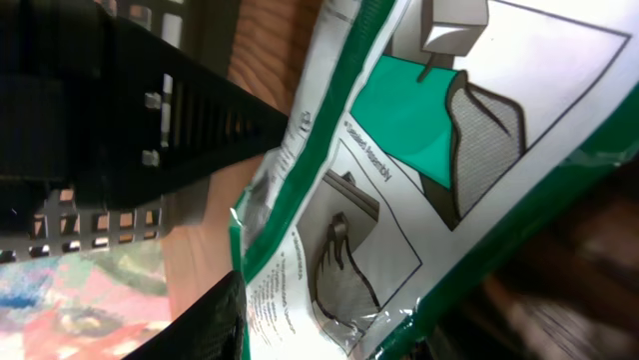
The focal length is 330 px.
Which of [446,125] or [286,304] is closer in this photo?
[446,125]

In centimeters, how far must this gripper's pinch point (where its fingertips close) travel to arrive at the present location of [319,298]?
0.3

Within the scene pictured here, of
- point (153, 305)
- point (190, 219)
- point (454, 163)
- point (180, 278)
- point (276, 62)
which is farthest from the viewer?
point (153, 305)

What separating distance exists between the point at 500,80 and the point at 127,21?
110 mm

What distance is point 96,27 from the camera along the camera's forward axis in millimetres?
91

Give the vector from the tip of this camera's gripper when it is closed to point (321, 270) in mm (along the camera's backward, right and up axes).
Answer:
(-3, 2, 7)

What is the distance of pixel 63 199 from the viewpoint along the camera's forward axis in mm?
275

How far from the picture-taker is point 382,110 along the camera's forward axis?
0.083 meters

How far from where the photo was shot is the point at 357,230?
0.289ft

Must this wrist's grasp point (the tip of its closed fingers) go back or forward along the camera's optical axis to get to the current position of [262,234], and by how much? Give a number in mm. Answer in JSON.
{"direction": "forward", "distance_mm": 33}

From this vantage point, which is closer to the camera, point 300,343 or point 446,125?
point 446,125

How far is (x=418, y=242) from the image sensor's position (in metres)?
0.073

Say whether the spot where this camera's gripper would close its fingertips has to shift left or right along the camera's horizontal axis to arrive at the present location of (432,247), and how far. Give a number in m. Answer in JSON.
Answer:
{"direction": "right", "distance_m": 0.026}

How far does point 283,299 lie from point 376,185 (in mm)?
55

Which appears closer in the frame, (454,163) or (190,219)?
(454,163)

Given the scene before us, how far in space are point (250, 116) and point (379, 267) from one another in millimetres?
91

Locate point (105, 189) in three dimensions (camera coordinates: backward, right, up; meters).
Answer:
(-0.115, -0.075, -0.004)

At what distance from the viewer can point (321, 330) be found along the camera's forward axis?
9.5cm

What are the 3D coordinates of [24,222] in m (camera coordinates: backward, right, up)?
(-0.087, -0.079, -0.012)

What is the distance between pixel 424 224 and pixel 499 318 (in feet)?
0.106

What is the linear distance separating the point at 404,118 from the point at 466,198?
0.024 metres

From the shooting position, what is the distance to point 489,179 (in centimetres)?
6.1

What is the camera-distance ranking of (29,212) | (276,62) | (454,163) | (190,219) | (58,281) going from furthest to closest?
(58,281) > (190,219) > (276,62) > (29,212) > (454,163)

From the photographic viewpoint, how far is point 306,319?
10.1 cm

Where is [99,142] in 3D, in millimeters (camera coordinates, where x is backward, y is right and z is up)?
(-110, -74, 12)

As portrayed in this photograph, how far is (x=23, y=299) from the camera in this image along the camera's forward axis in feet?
2.329
